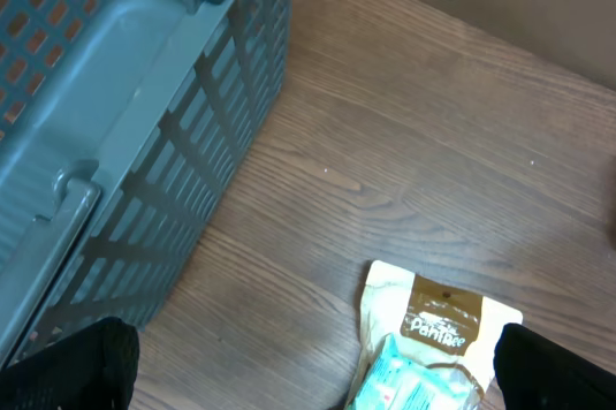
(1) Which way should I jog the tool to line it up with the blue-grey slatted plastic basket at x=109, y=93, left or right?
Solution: Left.
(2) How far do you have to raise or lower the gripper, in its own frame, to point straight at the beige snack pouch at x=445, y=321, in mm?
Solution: 181 millimeters down.
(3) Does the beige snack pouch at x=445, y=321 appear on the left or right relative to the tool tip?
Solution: Right.
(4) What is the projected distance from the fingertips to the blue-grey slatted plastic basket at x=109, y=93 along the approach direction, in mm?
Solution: 371 millimeters.
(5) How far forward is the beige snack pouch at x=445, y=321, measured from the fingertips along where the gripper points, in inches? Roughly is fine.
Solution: 8 inches.
